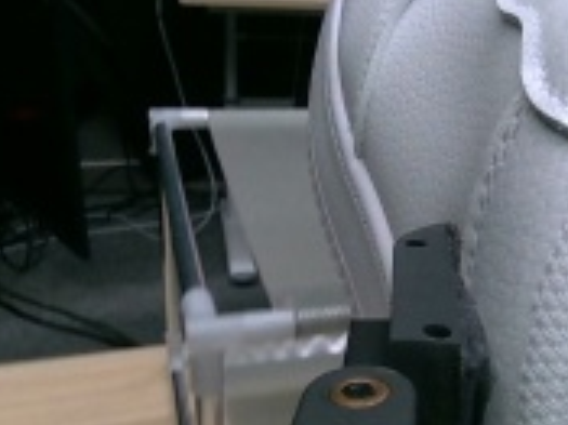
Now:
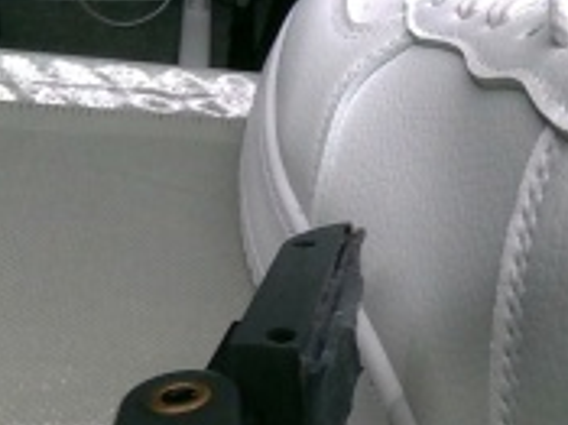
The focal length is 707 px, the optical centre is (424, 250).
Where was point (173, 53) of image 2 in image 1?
[223, 258]
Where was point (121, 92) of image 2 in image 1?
hidden
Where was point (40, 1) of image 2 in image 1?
[106, 234]
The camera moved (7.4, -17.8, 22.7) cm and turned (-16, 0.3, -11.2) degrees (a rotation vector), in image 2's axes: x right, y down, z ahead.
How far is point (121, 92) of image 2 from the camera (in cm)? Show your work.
In image 1: hidden, so can't triangulate
Estimated depth ≈ 21.1 cm
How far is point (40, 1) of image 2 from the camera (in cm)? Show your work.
In image 1: (106, 234)
Lens distortion: small
Without the rotation = (106, 234) rotated by (16, -0.3, 11.2) degrees = (112, -37)
Shift in x = 112 − 40 = 72 px
Pixels from centre = 112 − 424 = -312 px
Depth = (focal length × move right − pixels from centre × move ahead) / shift = (707 × 7.4 − (-312) × 22.7) / 72 = (5231.8 − (-7082.4)) / 72 = 12314.2 / 72 = 171.0 cm
